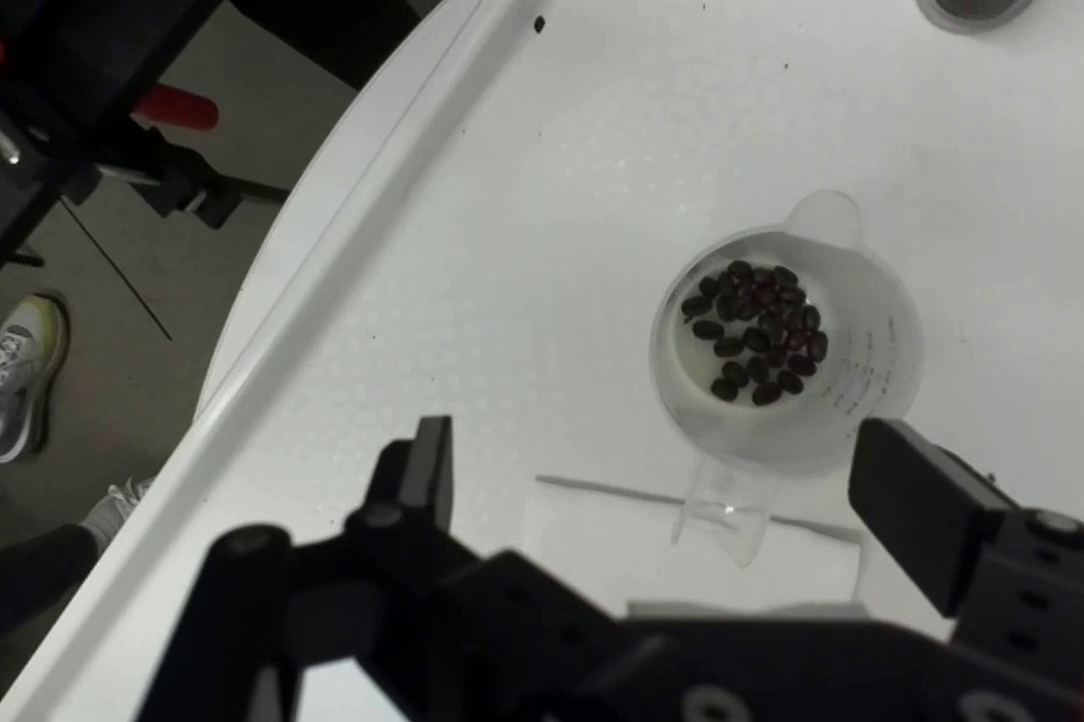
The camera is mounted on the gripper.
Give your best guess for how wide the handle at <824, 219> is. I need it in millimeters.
28 mm
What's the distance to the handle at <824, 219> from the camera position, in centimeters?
31.7 cm
